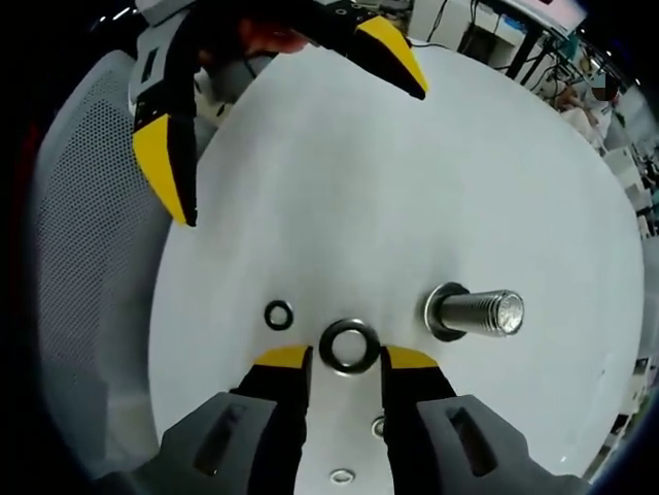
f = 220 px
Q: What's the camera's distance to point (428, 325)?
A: 4.4 inches.
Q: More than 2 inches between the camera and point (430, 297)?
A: Yes.
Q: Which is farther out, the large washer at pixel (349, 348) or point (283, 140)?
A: Point (283, 140).
